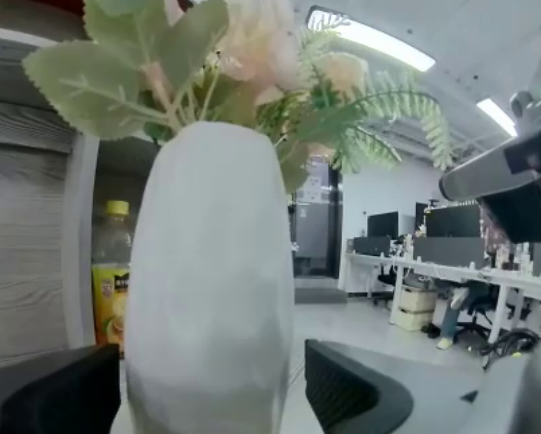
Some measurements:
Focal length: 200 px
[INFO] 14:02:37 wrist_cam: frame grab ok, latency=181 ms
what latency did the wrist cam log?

181 ms

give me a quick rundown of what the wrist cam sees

A white vase with leaves and pale flowers stands right in front of the camera, between two dark gripper fingers. A bottle with a yellow cap and label is on the left by some grey wood-look panels. Behind is an office with white desks, monitors and bright ceiling lights.

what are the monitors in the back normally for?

Displaying a computer's output

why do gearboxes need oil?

Oil reduces friction and wear between the gear teeth and helps carry heat away.

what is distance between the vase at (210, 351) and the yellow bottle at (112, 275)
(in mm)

219

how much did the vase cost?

The photo doesn't show what the vase cost.

